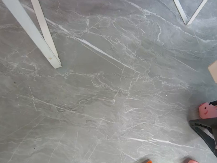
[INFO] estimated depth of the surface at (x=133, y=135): 25.1 centimeters
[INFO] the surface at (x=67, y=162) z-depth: 24.2 centimeters
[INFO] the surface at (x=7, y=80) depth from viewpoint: 28.4 centimeters
